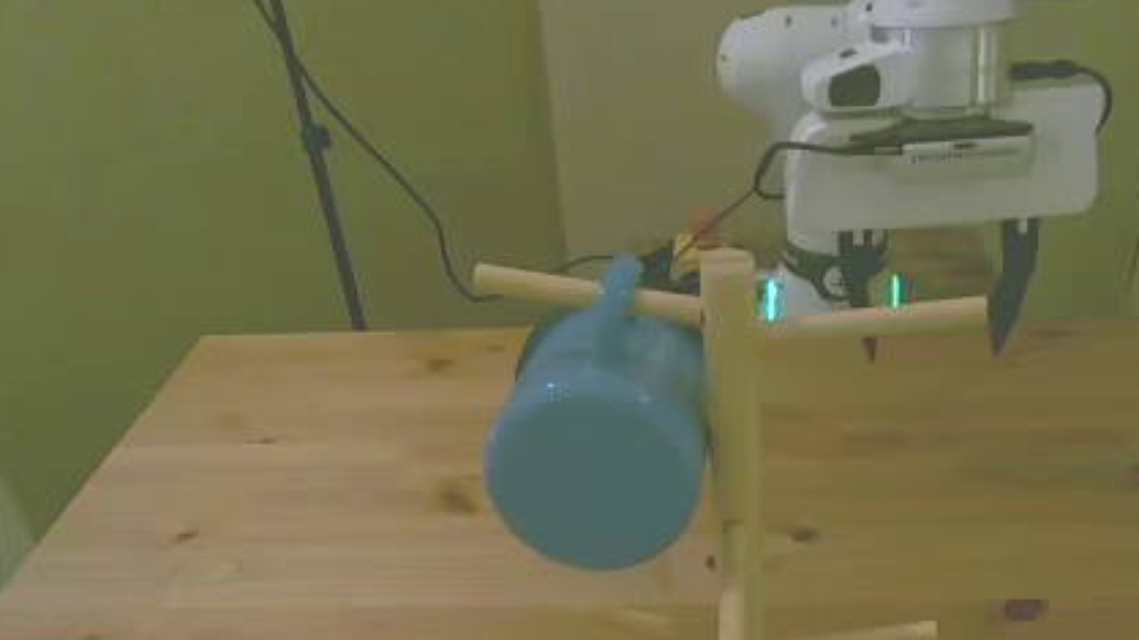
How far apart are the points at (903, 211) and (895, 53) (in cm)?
10.1
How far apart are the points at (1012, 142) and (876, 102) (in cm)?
9.6
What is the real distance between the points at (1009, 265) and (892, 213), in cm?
9.0
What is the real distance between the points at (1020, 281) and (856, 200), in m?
0.13
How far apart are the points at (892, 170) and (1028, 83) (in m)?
0.10
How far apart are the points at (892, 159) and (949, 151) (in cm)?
3.6
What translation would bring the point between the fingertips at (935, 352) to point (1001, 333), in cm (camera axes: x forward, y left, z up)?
-1.8, -4.0, 1.2
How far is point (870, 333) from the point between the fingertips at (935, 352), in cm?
5.3
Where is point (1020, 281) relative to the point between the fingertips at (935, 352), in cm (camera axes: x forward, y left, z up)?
-3.4, -4.8, 4.6
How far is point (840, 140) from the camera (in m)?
0.67
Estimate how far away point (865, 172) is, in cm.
67.8
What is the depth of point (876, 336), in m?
0.73
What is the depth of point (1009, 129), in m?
0.67
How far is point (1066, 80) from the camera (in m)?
0.67
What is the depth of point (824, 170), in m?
0.68
